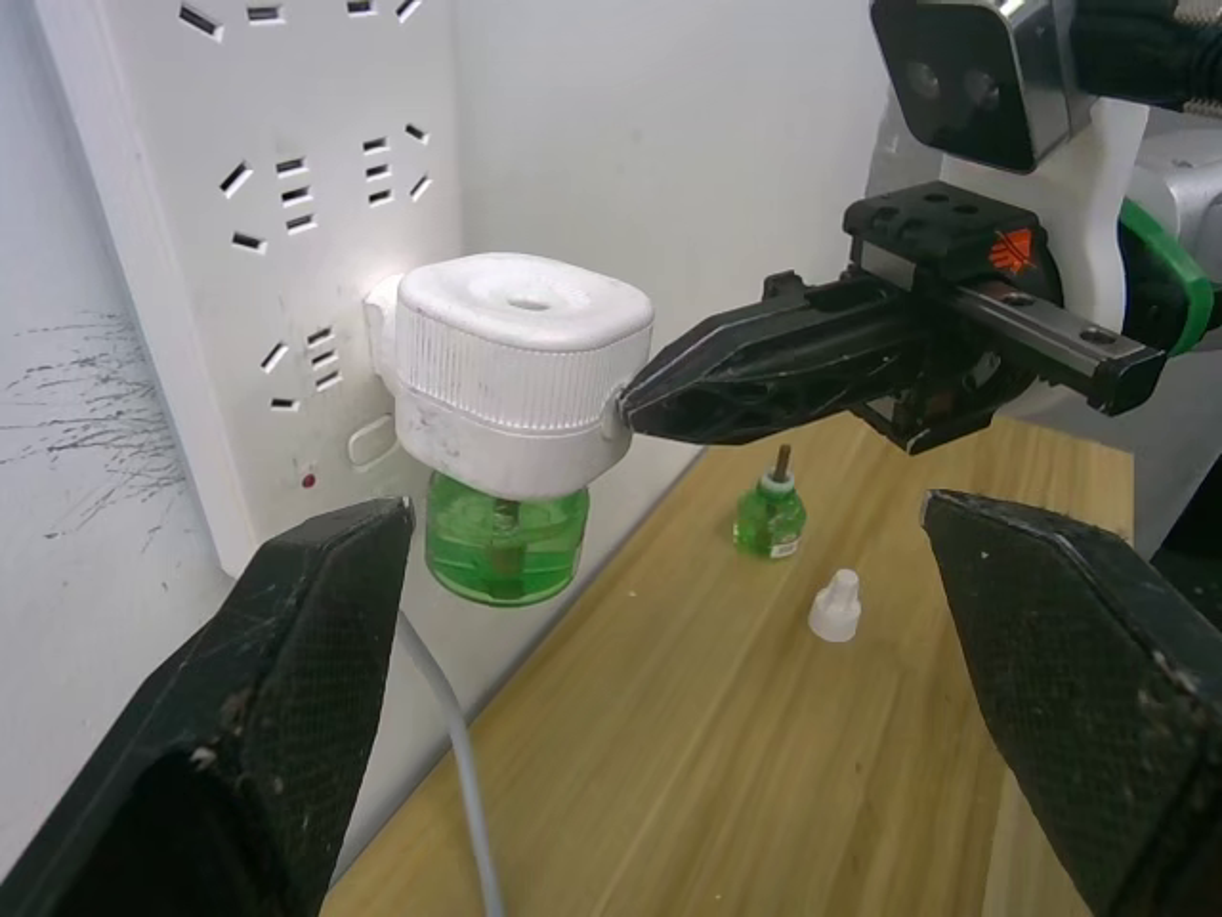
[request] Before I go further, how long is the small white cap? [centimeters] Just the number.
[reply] 4.4
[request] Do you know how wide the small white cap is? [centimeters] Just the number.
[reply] 2.7
